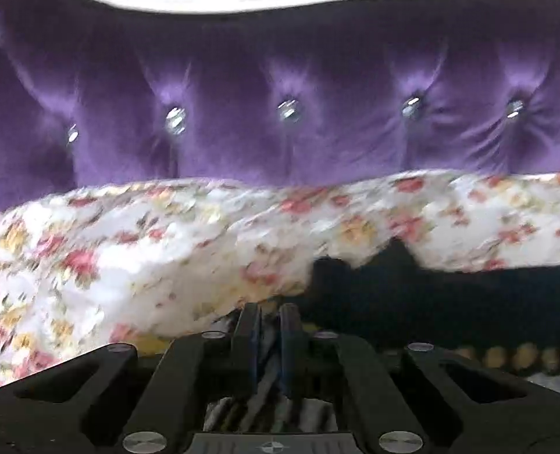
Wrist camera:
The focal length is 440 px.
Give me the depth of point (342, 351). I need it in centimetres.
9.3cm.
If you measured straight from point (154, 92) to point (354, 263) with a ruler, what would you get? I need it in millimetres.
196mm.
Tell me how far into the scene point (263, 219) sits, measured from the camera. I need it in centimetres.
27.1cm.
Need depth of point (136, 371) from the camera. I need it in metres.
0.086m.
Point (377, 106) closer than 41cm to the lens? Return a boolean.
True
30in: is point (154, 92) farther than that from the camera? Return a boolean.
False
